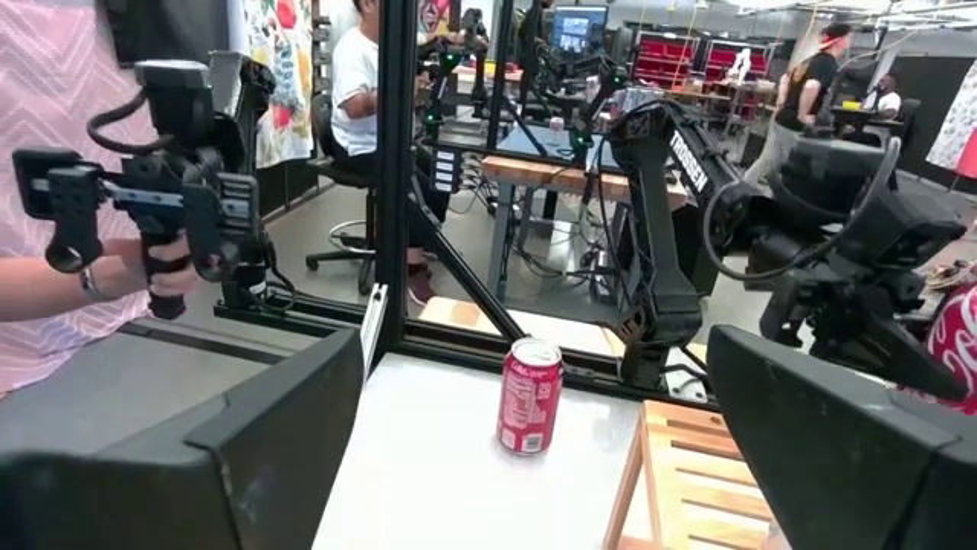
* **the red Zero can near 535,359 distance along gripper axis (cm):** 36.3
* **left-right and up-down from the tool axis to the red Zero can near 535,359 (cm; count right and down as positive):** [3.8, 20.9]
